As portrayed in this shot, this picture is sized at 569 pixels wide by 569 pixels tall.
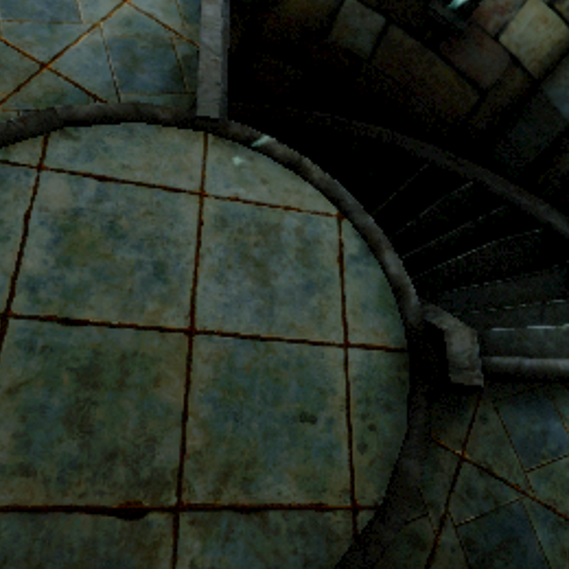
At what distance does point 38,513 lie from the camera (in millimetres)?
3854

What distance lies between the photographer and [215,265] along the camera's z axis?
15.5 ft

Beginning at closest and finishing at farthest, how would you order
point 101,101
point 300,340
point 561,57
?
point 300,340 → point 101,101 → point 561,57

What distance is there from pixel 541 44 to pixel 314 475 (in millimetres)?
4484

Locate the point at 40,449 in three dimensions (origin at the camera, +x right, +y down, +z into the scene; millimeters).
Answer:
(-1219, 824, 3979)

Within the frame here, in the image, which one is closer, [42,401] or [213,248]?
[42,401]

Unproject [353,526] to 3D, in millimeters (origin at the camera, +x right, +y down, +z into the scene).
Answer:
(433, 1385, 4245)

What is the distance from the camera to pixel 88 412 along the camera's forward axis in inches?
162

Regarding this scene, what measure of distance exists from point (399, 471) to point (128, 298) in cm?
197

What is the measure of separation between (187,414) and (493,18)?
15.4ft

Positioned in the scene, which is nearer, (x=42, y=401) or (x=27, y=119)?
(x=42, y=401)

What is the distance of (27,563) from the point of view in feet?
12.3

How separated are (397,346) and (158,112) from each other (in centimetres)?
237

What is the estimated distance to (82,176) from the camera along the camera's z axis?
473cm

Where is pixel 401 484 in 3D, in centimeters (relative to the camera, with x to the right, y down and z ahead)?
(75, 121, 441)

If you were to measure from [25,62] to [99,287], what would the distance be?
69.7 inches

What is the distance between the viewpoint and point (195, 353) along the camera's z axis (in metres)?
4.43

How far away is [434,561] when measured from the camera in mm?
4288

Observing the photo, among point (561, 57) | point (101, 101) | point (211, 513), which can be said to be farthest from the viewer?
point (561, 57)

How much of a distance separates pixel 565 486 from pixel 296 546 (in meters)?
1.95

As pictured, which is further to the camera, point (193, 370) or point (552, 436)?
point (552, 436)

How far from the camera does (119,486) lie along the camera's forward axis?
400 centimetres

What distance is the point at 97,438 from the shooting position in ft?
13.4
